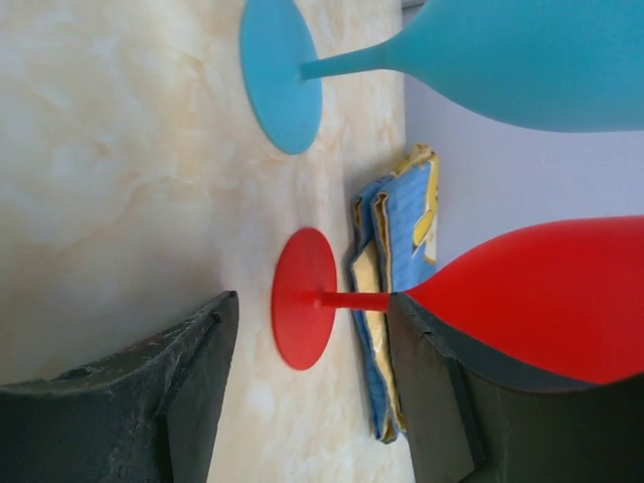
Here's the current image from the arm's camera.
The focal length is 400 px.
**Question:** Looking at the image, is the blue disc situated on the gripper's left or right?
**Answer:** left

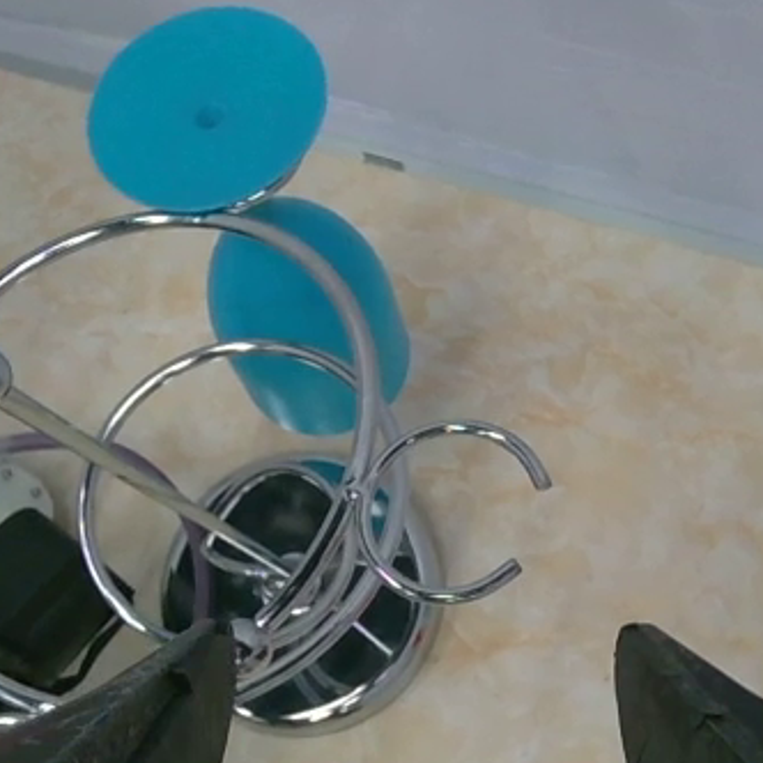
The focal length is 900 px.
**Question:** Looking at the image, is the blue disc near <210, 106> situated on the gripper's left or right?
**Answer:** left

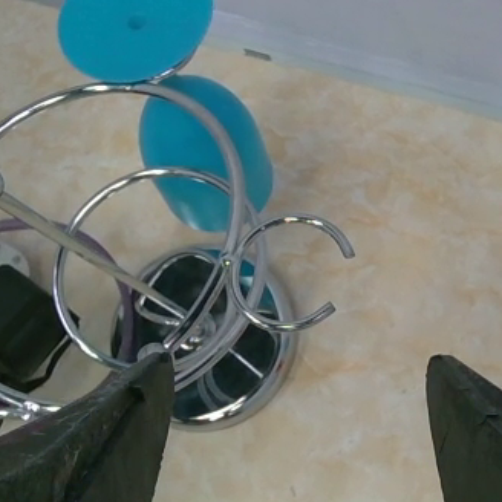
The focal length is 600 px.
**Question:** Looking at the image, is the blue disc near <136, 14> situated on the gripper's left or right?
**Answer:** left

